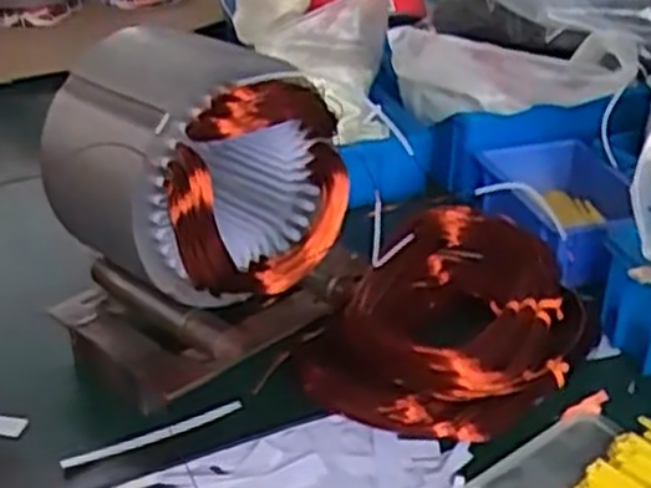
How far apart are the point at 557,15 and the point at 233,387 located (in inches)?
17.33

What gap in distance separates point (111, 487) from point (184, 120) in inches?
8.15

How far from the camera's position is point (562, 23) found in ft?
2.623

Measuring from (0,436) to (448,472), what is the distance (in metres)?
0.266

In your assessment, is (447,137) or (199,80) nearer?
(199,80)

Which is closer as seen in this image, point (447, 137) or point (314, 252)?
point (314, 252)

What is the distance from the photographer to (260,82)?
52.1cm

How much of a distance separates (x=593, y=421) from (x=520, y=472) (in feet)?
0.228

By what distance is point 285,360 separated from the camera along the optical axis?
0.589m

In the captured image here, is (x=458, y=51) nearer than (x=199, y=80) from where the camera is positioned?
No

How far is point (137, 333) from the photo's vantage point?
595 millimetres

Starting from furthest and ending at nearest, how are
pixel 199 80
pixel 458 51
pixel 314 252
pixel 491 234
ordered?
pixel 458 51
pixel 491 234
pixel 314 252
pixel 199 80

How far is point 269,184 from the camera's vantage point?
0.597 m

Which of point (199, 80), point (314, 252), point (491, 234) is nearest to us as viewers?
point (199, 80)

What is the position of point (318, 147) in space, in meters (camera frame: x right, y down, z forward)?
(-0.005, -0.062, 0.599)

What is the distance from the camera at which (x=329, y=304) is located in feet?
2.008

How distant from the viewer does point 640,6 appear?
0.791 m

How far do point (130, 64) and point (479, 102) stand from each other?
308 millimetres

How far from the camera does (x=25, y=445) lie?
0.547 m

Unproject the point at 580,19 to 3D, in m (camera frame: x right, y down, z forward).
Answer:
(0.218, -0.192, 0.797)

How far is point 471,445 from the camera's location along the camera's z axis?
553 millimetres

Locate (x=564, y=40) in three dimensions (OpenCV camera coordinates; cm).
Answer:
(21.2, -18.1, 82.7)

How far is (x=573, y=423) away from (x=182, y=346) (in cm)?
24.3
